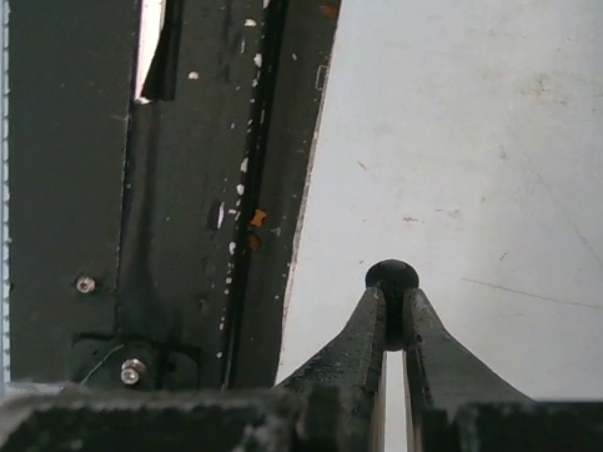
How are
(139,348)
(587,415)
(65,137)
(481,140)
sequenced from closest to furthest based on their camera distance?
1. (587,415)
2. (481,140)
3. (65,137)
4. (139,348)

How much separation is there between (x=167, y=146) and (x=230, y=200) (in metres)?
0.041

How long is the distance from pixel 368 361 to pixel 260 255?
0.764ft

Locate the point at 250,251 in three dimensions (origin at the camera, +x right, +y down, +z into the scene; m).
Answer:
(-0.028, 0.015, 0.320)

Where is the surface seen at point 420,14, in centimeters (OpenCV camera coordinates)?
(5.9, -10.5, 26.1)

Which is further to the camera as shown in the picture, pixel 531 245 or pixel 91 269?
pixel 91 269

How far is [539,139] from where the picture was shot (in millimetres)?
270

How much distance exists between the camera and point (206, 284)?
0.313 metres

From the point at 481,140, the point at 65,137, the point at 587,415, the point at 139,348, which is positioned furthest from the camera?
the point at 139,348

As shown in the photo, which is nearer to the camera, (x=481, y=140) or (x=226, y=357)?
(x=481, y=140)

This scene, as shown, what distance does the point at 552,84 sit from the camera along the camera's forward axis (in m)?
0.261

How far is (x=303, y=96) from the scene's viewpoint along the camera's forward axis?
0.285 meters

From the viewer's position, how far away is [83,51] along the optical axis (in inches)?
11.10

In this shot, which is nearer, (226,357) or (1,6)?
(1,6)

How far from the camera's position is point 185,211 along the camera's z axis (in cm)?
30.2

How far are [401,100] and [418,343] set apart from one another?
0.654 ft

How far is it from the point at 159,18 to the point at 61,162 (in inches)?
3.54

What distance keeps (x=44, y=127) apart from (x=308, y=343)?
179 mm

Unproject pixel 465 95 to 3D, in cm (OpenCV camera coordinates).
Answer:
(8.4, -6.8, 26.9)

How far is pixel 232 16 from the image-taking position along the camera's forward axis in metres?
0.271

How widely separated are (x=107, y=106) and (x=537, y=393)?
292mm

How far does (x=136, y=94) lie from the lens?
287 mm

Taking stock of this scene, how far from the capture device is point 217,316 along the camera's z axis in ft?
1.044
